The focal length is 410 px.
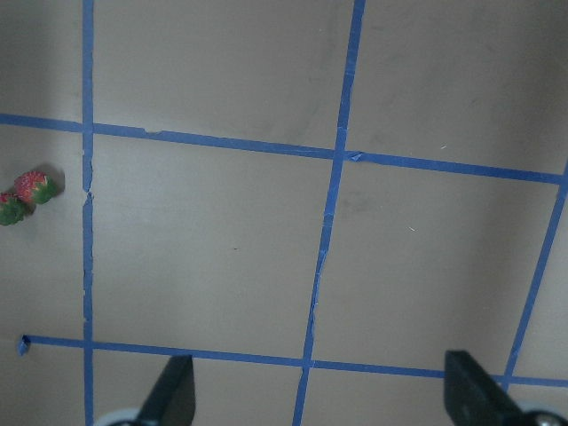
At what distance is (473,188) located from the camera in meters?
0.418

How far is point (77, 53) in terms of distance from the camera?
1.230 ft

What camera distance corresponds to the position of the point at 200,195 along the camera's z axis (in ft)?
1.353

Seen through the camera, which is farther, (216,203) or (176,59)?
(216,203)

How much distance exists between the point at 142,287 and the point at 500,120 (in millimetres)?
399

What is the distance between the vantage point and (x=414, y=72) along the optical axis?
1.270ft

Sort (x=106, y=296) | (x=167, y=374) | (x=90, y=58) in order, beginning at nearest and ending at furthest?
1. (x=167, y=374)
2. (x=90, y=58)
3. (x=106, y=296)

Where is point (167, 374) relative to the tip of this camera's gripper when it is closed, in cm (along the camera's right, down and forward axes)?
(-4.9, -0.8, -3.1)

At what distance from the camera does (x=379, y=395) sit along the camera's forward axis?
0.480 metres

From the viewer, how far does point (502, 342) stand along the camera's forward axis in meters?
0.465

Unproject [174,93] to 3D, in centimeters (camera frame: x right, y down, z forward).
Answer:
(-10.4, -11.4, 38.6)

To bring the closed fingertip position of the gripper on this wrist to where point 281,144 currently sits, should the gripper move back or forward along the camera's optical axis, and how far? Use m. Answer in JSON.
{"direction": "forward", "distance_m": 0.241}

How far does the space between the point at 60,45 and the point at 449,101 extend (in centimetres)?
36.5

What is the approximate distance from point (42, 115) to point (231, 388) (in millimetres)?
347

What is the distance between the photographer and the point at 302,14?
37.1cm

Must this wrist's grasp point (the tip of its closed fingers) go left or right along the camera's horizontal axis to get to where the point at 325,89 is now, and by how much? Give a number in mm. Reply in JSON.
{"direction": "right", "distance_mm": 25}

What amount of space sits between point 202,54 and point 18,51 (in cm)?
16.7

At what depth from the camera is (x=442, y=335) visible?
1.513 ft

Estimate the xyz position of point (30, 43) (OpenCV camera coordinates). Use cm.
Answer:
(-23.1, -15.6, 37.1)

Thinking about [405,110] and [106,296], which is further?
[106,296]

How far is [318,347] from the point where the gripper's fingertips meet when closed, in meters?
0.315

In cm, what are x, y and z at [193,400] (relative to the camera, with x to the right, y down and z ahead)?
(-3.3, 6.7, 14.7)

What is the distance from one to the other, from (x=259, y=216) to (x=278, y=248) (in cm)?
3.9

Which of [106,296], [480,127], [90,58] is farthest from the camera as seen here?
[106,296]

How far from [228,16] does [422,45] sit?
180 mm

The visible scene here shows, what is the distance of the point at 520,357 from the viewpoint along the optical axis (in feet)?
1.545
